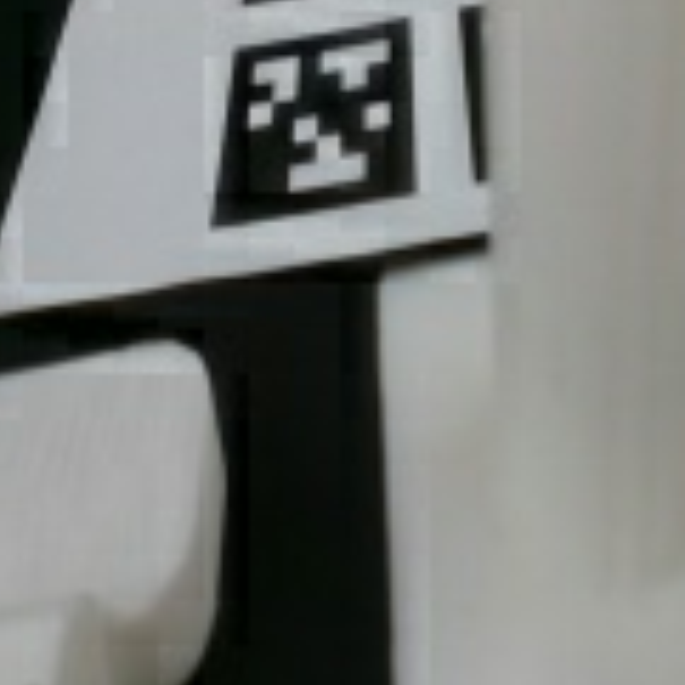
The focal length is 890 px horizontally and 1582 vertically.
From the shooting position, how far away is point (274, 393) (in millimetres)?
178

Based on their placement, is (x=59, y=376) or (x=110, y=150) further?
(x=110, y=150)

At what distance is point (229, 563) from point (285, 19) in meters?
0.114

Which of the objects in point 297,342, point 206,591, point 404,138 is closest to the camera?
point 206,591

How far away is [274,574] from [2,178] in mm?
115

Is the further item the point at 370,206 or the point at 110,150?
the point at 110,150

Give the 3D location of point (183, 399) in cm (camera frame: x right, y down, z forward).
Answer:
(-2.6, 0.5, 14.9)

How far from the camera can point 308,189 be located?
0.681 ft

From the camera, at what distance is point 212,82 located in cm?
23.8

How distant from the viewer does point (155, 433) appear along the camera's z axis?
146mm

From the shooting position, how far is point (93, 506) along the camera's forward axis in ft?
0.460

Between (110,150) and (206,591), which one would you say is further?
(110,150)

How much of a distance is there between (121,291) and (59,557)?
0.226ft

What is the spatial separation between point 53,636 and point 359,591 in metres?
0.051

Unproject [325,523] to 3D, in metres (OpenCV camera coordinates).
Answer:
(-0.003, 0.018, 0.160)

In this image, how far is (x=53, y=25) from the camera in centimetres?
26.7

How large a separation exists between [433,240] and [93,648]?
9.3 centimetres

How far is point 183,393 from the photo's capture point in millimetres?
149

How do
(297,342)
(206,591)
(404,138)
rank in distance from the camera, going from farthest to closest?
1. (404,138)
2. (297,342)
3. (206,591)

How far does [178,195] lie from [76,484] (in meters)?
0.079

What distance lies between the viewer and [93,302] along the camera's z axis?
200mm

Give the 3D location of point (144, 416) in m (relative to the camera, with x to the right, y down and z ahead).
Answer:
(-0.032, 0.007, 0.148)

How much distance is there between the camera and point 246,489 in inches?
6.56
